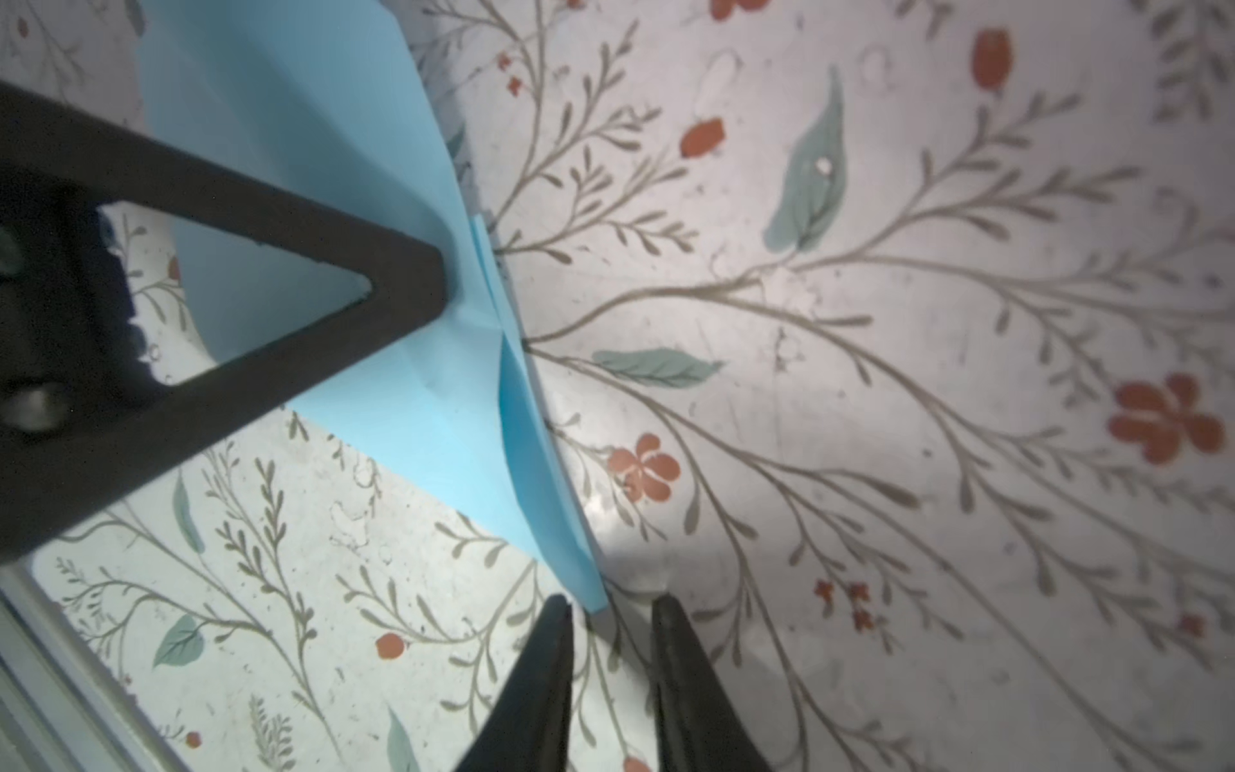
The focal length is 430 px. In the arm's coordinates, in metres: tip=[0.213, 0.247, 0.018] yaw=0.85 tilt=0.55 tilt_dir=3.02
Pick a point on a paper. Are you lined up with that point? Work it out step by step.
Paper: pixel (435, 413)
Where the gripper would land: (620, 605)
Error right in the picture ≈ -0.051 m
Error up in the picture ≈ 0.041 m
Picture right, in the arm's axes = (cos(yaw), sin(yaw)) = (cos(0.85), sin(0.85)) = (0.660, 0.751)
Picture up, in the arm's axes = (-sin(yaw), cos(yaw)) = (-0.751, 0.660)
Move = error right · picture right + error up · picture up = -0.051 · (0.660, 0.751) + 0.041 · (-0.751, 0.660) = (-0.064, -0.011) m
Goal = tip + move = (0.213, 0.247) + (-0.064, -0.011) = (0.149, 0.236) m
Distance to move = √((-0.064)² + (-0.011)²) = 0.065 m
Lined up (within 0.02 m)? 0.065 ≥ 0.02, so no
